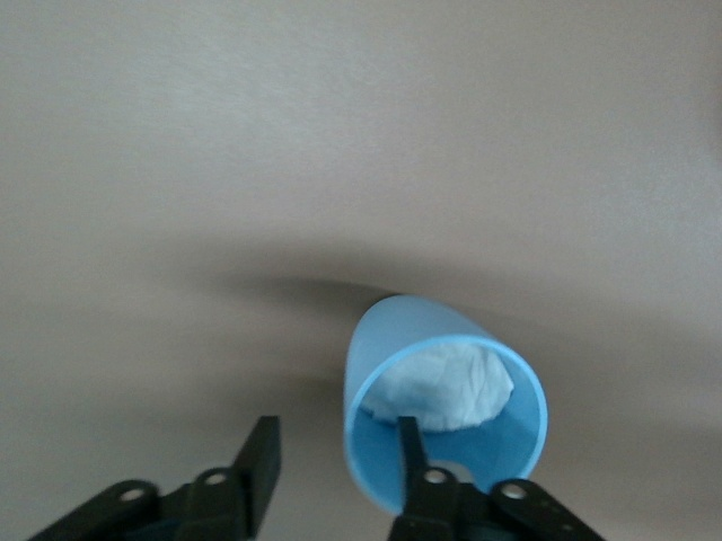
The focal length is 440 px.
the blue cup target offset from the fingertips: 7cm right / 2cm down / 3cm forward
